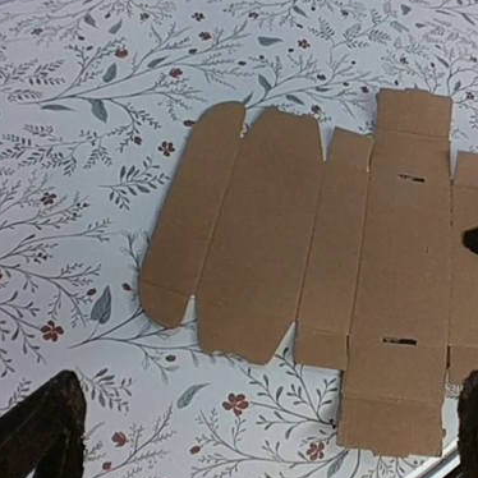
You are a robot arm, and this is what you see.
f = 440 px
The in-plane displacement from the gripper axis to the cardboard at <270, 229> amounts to 0.2 cm left and 12.5 cm down.
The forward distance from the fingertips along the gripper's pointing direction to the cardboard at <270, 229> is 28.4 cm.
